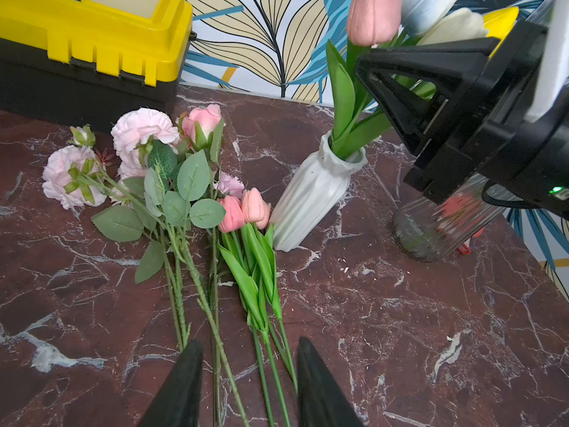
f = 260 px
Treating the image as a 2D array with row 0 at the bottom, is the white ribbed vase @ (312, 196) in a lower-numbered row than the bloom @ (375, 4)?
yes
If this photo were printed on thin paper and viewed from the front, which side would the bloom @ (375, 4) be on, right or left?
right
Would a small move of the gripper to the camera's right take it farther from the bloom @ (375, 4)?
no
